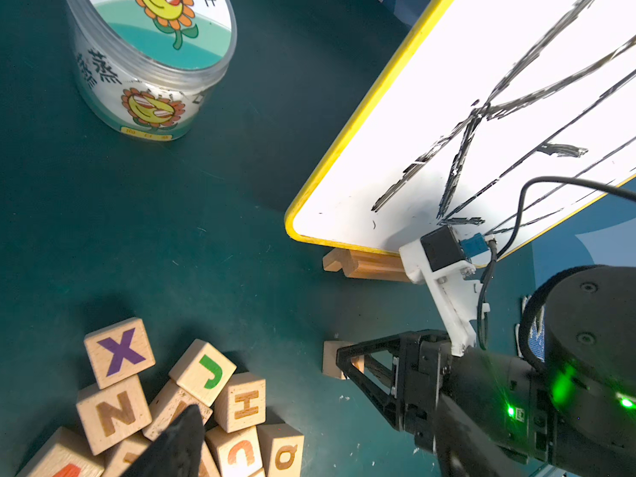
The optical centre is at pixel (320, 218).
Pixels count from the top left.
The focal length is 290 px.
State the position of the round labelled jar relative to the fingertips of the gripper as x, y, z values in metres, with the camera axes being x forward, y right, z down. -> [0.052, -0.084, -0.158]
